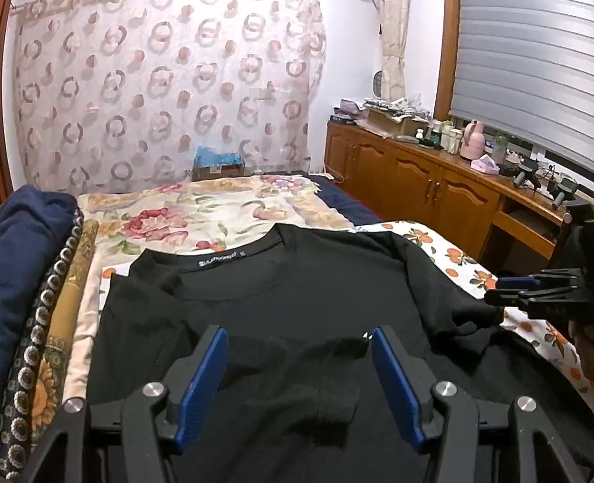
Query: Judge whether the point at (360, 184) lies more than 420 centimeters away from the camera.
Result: no
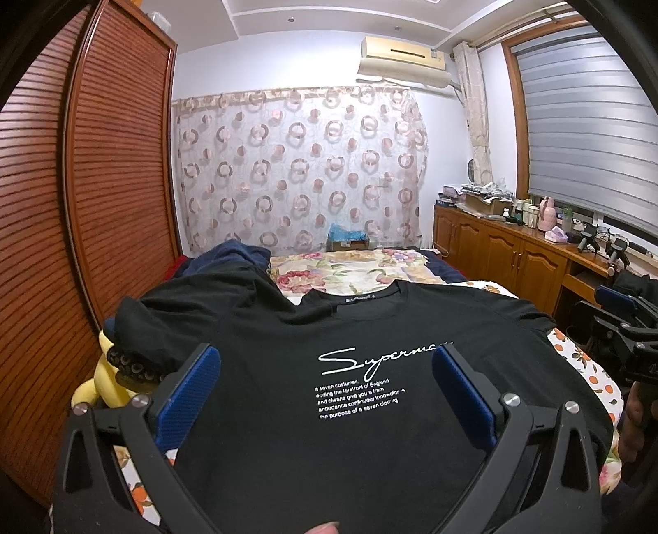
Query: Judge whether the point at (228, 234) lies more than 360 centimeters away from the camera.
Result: no
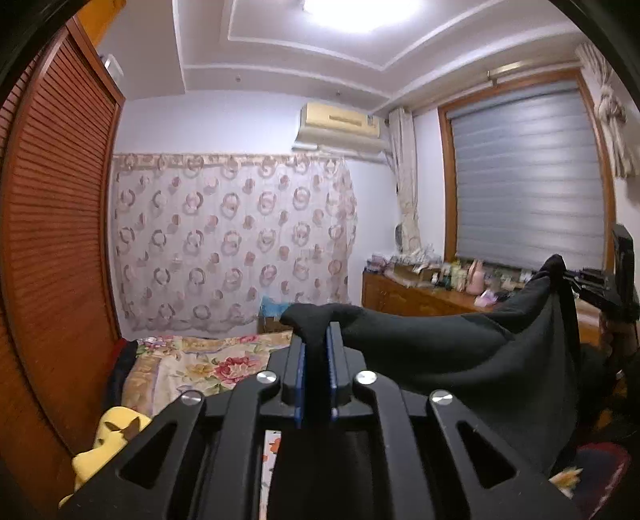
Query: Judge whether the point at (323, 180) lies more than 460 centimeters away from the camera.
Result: no
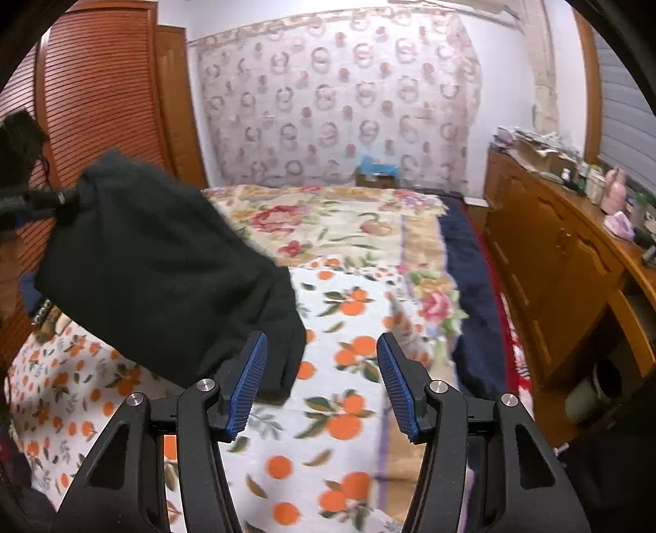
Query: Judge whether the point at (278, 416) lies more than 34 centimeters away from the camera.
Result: no
